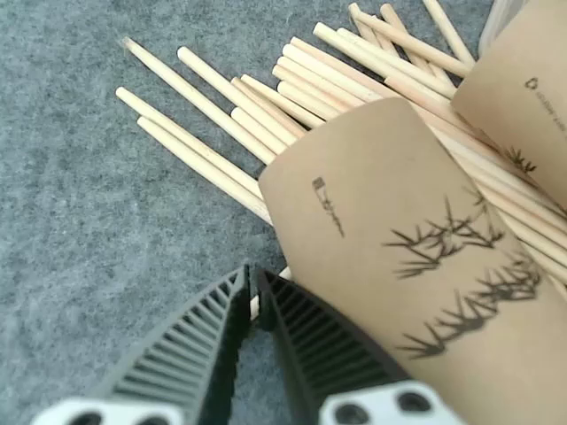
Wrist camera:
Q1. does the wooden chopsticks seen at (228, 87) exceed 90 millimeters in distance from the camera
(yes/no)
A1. yes

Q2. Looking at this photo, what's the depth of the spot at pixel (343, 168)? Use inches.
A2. about 4.6 inches

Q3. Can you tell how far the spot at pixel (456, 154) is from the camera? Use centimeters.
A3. about 17.1 centimeters

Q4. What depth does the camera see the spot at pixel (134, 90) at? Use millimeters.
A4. about 166 millimeters

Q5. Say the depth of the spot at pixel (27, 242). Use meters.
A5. about 0.146 meters

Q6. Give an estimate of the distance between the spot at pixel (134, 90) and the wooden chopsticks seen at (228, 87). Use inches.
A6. about 1.5 inches

